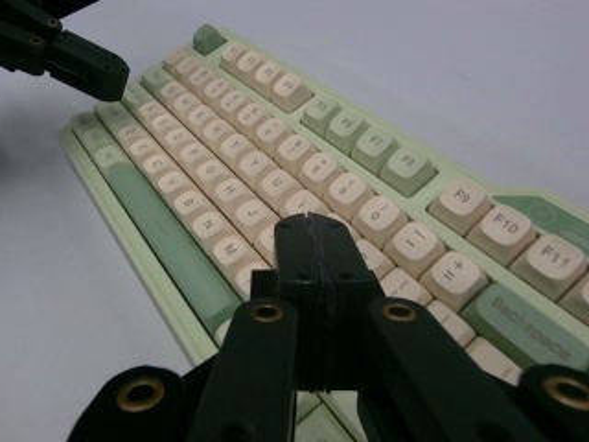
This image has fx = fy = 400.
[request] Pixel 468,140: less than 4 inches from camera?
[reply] Nope.
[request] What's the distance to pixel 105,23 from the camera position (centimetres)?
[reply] 39.9 centimetres.
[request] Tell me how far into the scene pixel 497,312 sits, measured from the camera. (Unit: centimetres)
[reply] 13.8 centimetres.
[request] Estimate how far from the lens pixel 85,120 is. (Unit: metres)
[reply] 0.252 metres.
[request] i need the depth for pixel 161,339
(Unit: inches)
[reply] 7.3 inches.
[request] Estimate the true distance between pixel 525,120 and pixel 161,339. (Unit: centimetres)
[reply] 22.9 centimetres.
